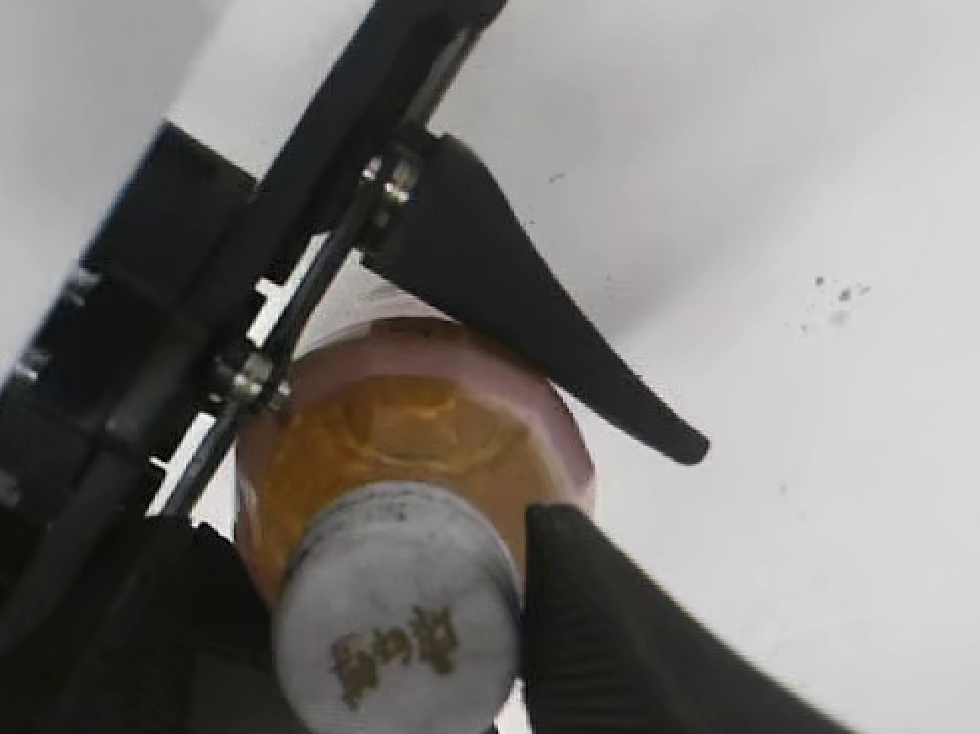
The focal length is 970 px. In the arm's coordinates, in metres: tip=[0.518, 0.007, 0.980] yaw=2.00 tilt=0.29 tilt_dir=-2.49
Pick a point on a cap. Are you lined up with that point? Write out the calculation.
Cap: pixel (393, 625)
Where the gripper would land: (360, 584)
Error right in the picture ≈ 0.003 m
Error up in the picture ≈ 0.000 m
Picture right, in the arm's axes = (cos(yaw), sin(yaw)) = (cos(2.00), sin(2.00)) = (-0.416, 0.909)
Picture up, in the arm's axes = (-sin(yaw), cos(yaw)) = (-0.909, -0.416)
Move = error right × picture right + error up × picture up = 0.003 × (-0.416, 0.909) + 0.000 × (-0.909, -0.416) = (-0.001, 0.003) m
New position = tip + move = (0.518, 0.007) + (-0.001, 0.003) = (0.517, 0.010) m
Distance to move = √((-0.001)² + 0.003²) = 0.003 m
Lined up (within 0.02 m)? 0.003 < 0.02, so yes
